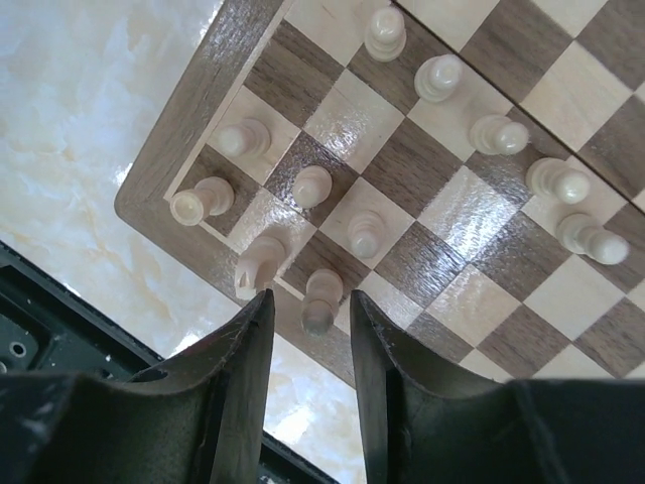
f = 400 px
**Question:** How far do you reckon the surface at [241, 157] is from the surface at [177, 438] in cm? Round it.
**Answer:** 14 cm.

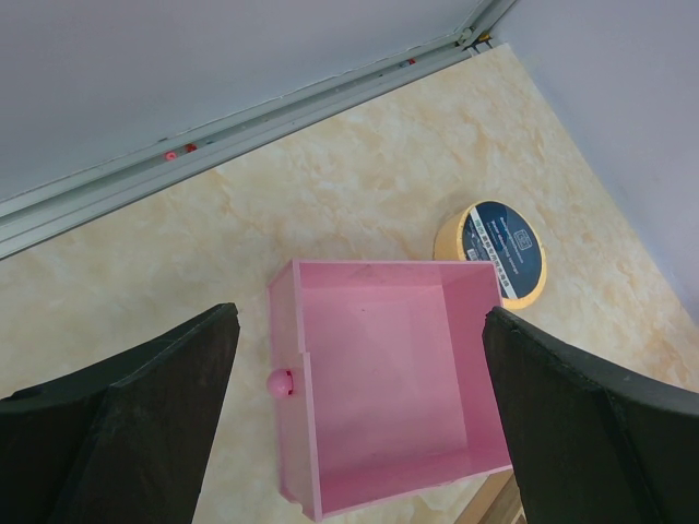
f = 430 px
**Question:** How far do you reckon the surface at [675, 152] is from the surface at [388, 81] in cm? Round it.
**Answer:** 34 cm.

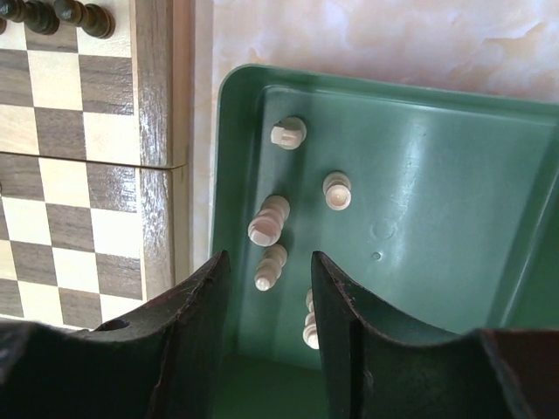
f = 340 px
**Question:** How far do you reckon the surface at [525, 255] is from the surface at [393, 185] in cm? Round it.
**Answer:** 9 cm.

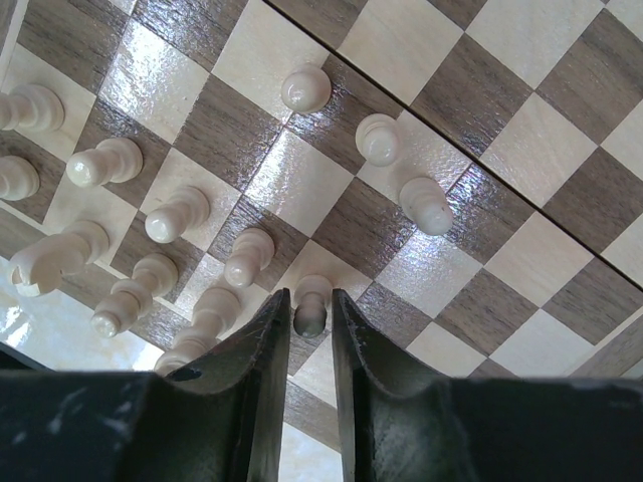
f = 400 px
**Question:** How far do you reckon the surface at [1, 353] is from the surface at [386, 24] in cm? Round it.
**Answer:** 26 cm.

